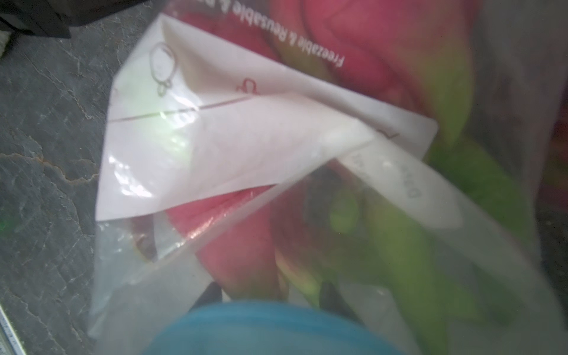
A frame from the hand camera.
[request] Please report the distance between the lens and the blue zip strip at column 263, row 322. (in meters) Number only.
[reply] 0.057
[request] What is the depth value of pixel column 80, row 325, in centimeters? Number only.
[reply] 19.7
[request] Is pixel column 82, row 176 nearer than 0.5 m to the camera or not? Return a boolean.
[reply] true
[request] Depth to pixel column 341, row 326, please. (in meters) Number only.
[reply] 0.067
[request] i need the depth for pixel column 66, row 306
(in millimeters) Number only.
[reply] 198
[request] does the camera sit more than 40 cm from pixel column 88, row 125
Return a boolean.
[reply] false
